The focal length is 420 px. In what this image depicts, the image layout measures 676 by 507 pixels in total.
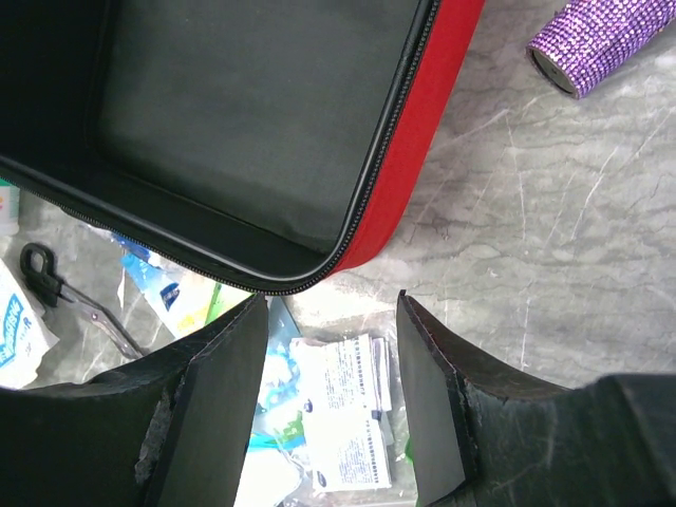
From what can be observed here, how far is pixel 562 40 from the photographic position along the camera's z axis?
0.18m

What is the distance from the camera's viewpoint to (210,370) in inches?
3.43

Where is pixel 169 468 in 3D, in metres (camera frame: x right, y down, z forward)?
(-0.029, 0.036, 0.068)

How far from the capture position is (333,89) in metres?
0.24

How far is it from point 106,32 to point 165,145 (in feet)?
0.27

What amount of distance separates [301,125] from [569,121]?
0.481ft

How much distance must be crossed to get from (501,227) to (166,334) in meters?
0.24

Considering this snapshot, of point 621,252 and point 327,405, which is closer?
point 621,252

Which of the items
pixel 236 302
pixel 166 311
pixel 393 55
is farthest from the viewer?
pixel 166 311

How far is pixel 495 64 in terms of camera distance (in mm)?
218

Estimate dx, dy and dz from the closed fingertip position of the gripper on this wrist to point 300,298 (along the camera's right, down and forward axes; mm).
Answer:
(-24, 12, 118)

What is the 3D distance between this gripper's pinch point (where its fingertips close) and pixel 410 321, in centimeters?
4.2

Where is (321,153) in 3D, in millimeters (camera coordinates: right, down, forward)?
(-15, -58, 247)

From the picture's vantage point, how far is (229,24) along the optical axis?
0.26 metres

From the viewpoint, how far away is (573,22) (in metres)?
0.18

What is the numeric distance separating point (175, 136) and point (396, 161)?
0.583 ft

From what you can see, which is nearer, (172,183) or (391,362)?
(391,362)

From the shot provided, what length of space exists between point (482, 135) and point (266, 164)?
129mm

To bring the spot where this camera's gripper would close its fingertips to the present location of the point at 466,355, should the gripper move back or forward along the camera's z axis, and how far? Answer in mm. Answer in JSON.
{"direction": "back", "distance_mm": 60}

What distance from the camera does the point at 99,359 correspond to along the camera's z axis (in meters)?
0.33

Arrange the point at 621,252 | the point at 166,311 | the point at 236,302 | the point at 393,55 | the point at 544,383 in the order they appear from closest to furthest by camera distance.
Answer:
the point at 544,383
the point at 621,252
the point at 393,55
the point at 236,302
the point at 166,311

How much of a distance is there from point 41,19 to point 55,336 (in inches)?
8.90

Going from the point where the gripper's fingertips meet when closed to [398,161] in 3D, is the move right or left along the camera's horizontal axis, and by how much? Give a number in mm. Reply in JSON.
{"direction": "right", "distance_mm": 28}

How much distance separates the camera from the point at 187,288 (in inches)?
11.04

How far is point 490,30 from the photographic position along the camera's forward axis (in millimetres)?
217

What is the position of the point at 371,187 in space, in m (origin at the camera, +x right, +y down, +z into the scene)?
(0.010, -0.024, 0.159)
